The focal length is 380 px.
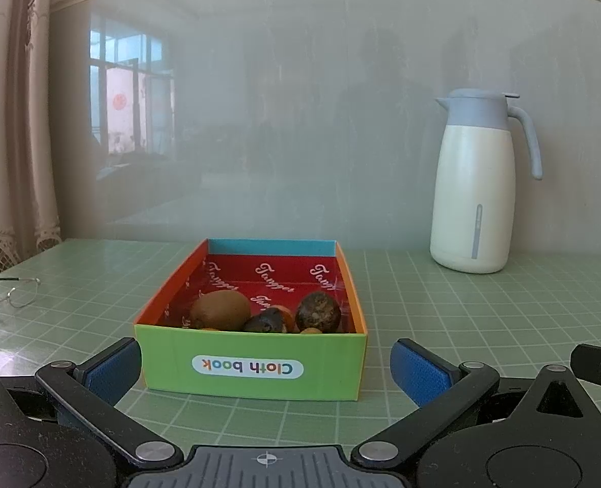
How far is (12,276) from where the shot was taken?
0.460 meters

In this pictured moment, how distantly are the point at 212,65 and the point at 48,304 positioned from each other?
0.474 metres

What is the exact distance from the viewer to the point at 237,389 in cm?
25.9

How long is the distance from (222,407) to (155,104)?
0.579 metres

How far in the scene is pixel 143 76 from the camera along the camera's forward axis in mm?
623

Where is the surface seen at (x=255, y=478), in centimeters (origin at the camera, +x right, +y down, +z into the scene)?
(-0.7, 3.8, 5.3)

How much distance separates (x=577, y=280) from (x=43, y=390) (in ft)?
2.099

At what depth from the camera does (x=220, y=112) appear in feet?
2.054

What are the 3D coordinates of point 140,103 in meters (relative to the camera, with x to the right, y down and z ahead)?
(-0.296, -0.269, 0.636)

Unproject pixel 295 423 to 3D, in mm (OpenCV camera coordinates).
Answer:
(-1, 123, 241)

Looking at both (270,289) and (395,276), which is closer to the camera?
(270,289)

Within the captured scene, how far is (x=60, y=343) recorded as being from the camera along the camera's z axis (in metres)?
0.310

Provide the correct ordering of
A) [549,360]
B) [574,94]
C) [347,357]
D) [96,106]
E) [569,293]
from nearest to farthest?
1. [347,357]
2. [549,360]
3. [569,293]
4. [574,94]
5. [96,106]

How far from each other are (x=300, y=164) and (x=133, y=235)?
36.0 cm

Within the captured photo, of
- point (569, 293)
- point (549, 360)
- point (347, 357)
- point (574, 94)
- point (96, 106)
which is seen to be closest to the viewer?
point (347, 357)

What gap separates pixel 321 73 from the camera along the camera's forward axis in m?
0.590

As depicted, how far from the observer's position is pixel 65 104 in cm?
65.1

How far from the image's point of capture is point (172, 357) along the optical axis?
0.825ft

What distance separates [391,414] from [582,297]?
372 millimetres

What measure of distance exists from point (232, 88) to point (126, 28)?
268 millimetres

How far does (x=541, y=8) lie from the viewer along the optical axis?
0.496m

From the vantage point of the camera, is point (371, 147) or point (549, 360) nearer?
point (549, 360)

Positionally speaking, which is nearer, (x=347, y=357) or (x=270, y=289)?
(x=347, y=357)
